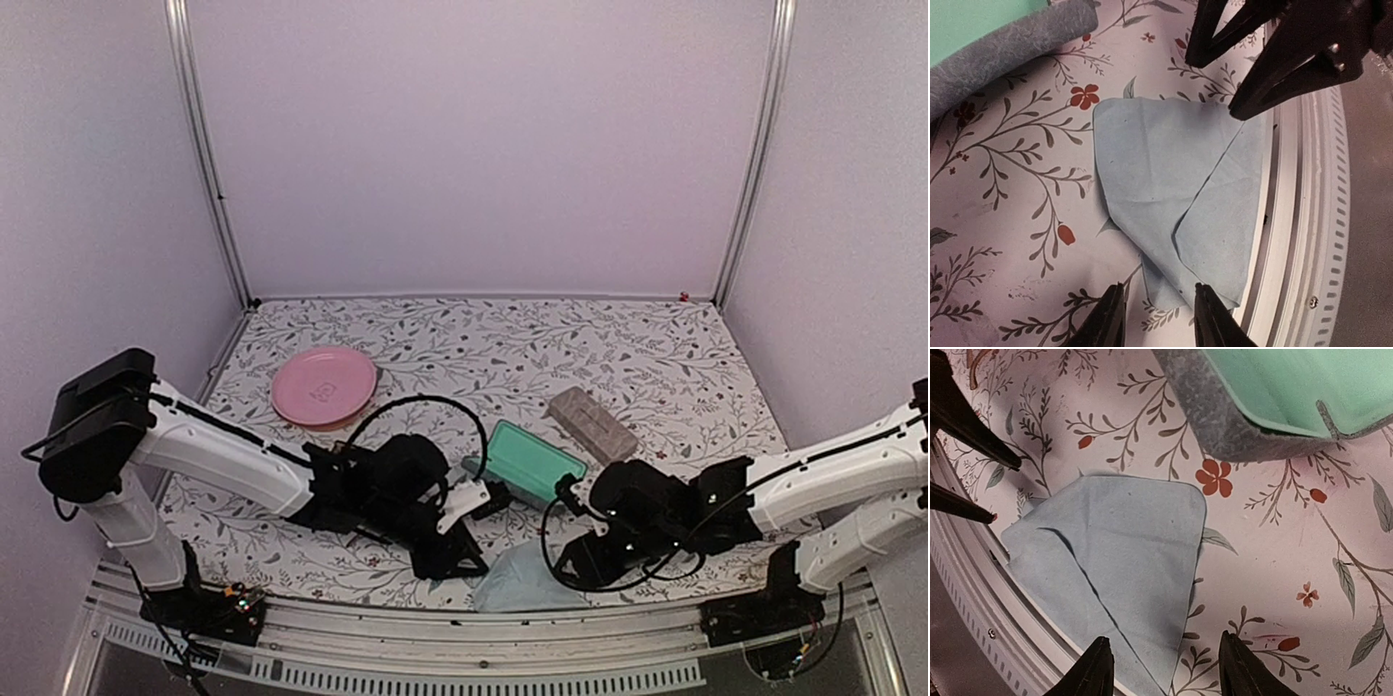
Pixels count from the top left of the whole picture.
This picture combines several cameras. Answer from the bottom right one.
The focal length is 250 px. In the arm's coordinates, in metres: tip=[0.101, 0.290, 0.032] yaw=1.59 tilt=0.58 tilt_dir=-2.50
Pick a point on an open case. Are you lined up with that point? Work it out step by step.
Open case: pixel (1270, 399)
Spot straight below the gripper: (1182, 626)
Offset right in the picture: about 0.048 m
Offset up in the picture: about 0.105 m
Picture right, in the arm's axes = (cos(yaw), sin(yaw)) = (cos(1.59), sin(1.59)) = (-0.019, 1.000)
Picture up, in the arm's axes = (-sin(yaw), cos(yaw)) = (-1.000, -0.019)
Move = offset right * picture right + offset up * picture up = 0.048 * (-0.019, 1.000) + 0.105 * (-1.000, -0.019) = (-0.106, 0.046) m
Target = tip + move = (0.101, 0.290) + (-0.106, 0.046) = (-0.005, 0.336) m
Distance to move = sqrt((-0.106)^2 + 0.046^2) = 0.116 m
Lined up (within 0.02 m)? 0.116 >= 0.02, so no
